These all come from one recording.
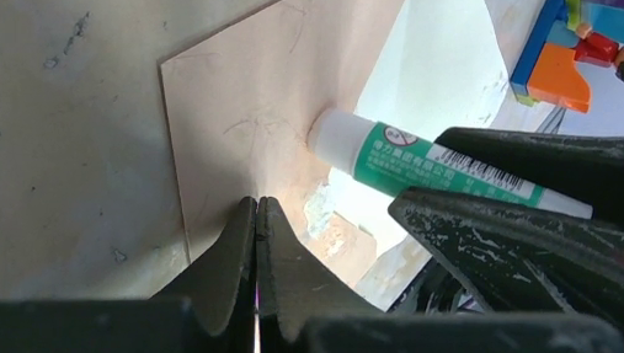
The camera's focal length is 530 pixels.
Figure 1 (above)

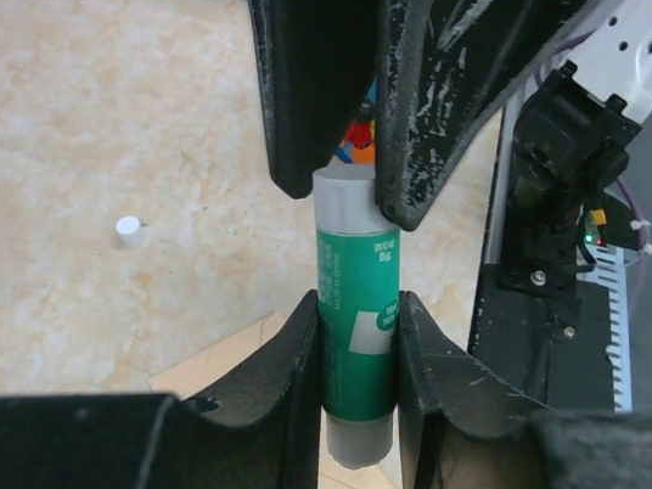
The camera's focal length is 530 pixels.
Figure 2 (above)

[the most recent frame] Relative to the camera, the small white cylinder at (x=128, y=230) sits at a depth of 46.3 centimetres.
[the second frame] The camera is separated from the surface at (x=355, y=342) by 11.9 centimetres.
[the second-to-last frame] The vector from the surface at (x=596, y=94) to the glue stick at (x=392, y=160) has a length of 61.1 centimetres.
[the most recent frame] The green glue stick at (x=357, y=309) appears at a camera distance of 11.7 centimetres.
